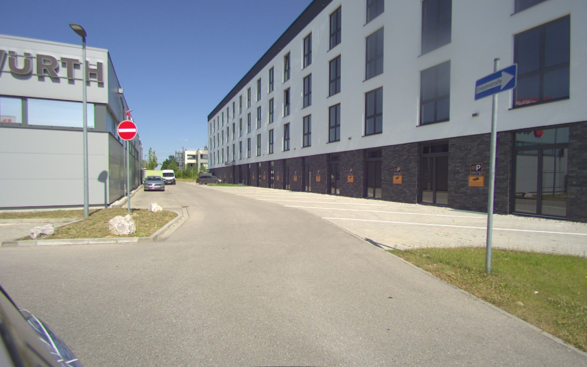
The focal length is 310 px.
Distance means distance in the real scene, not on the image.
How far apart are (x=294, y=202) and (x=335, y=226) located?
305 inches

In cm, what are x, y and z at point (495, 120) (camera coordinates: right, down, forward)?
(747, -219, 1106)

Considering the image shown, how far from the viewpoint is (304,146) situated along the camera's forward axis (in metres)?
25.1

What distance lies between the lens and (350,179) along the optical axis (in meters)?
19.1

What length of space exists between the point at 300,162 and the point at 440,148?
1322 cm

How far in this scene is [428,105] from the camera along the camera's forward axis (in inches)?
562

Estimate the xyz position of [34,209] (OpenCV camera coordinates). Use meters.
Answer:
(-10.21, 1.07, 12.23)

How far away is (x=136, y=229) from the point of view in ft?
23.8

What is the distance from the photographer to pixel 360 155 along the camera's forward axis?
18136mm

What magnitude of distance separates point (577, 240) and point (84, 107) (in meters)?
13.1

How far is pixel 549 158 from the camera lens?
32.6 feet

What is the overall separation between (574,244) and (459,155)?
6.96 metres

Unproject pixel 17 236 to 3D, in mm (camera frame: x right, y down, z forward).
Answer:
(-5862, 1137, 6578)

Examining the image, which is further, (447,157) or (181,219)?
(447,157)

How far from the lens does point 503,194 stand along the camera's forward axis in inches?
426

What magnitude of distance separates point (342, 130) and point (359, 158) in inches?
103

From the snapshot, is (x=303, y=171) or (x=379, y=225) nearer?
(x=379, y=225)

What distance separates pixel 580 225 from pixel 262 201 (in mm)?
12421

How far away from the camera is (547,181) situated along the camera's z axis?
1007 cm

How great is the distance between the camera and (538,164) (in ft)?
32.8

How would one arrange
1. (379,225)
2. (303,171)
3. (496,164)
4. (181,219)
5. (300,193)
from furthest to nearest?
1. (303,171)
2. (300,193)
3. (496,164)
4. (181,219)
5. (379,225)

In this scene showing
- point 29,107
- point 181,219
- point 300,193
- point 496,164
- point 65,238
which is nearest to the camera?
point 65,238

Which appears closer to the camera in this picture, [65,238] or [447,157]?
[65,238]
